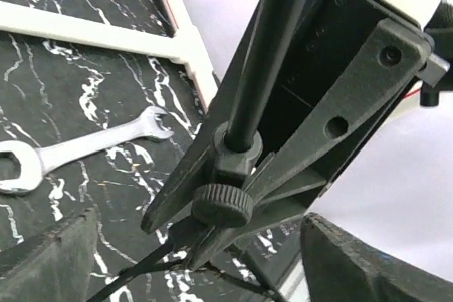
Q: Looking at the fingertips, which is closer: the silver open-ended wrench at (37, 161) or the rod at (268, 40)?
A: rod
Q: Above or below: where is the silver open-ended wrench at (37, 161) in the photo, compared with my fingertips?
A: above
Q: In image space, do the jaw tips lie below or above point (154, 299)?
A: above
